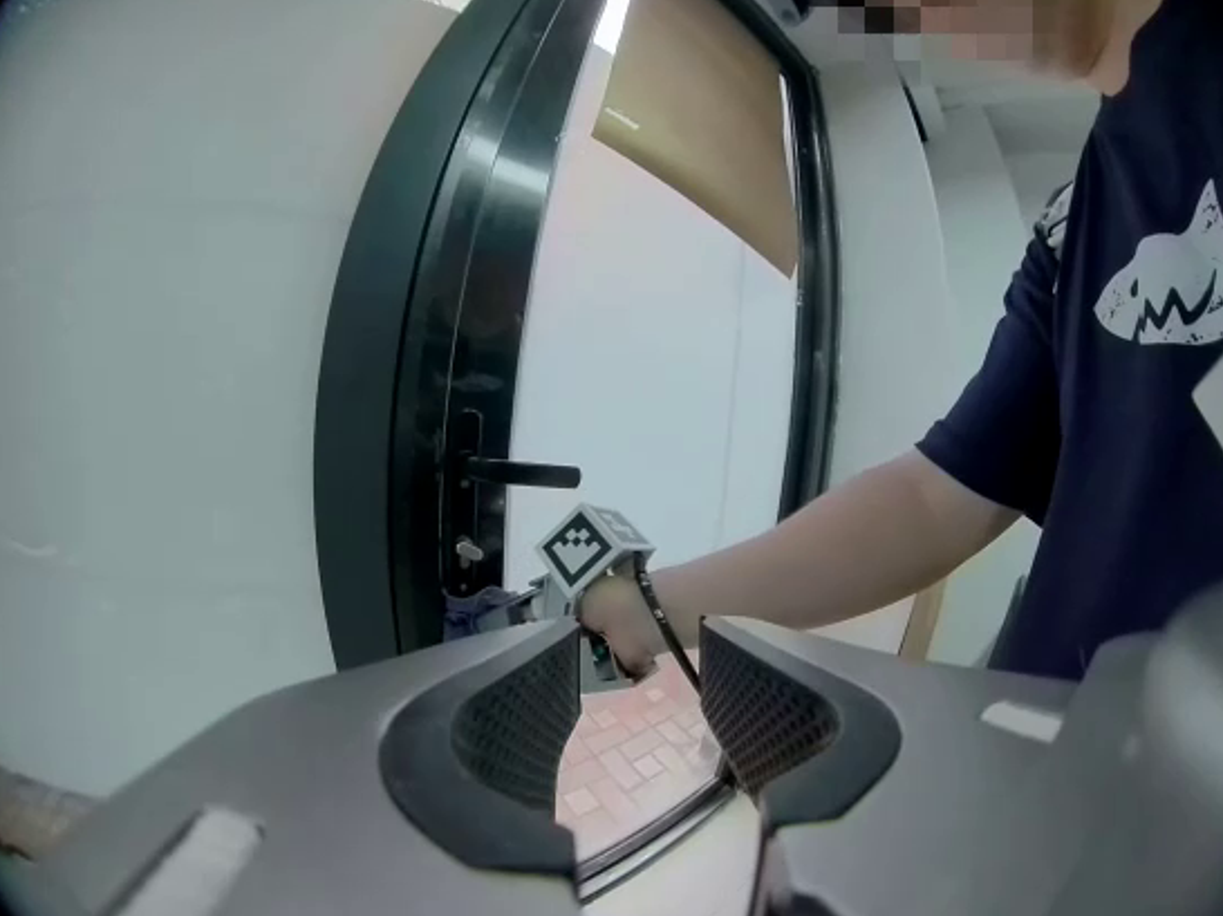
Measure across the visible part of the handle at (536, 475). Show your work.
Actual size ~ 12.2 cm
Edges: (461, 467), (582, 481)
Size in the image = sqrt((582 - 461)**2 + (481 - 467)**2) = 122 px
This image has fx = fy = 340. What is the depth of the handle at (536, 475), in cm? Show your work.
Depth = focal length * actual size / size in the image = 340 * 12.2 / 122 = 34.0 cm
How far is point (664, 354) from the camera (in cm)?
50.1
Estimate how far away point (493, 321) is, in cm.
32.2
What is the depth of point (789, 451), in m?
0.794
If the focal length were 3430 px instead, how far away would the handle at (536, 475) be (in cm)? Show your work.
Depth = focal length * actual size / size in the image = 3430 * 12.2 / 122 = 343.0 cm
